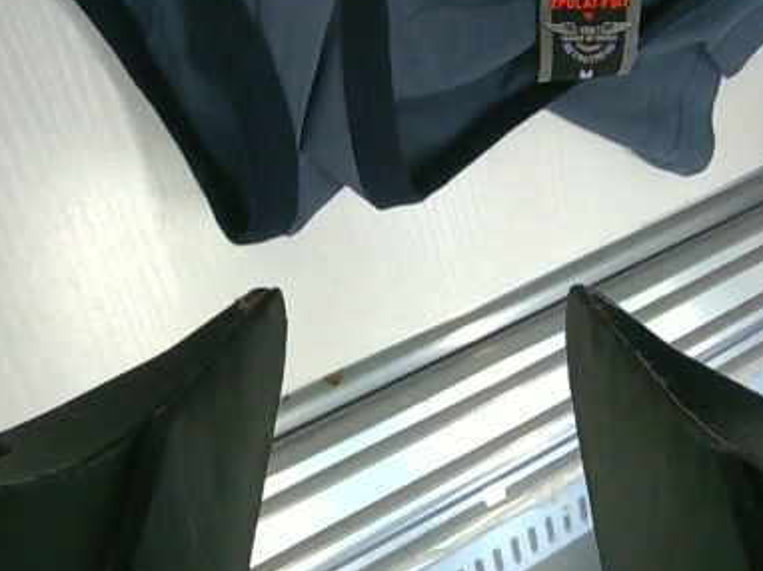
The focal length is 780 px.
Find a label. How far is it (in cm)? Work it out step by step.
Location: (588, 26)
Endpoints: (540, 37), (638, 32)
Span in the image = √((638 - 540)² + (37 - 32)²) = 98 px
Real span ≈ 4.0 cm
Distance from the camera = focal length × real span / span in the image = 780 × 4.0 / 98 = 31.8 cm
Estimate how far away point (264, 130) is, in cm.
24.1
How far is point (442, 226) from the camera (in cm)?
34.3
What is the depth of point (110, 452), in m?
0.072
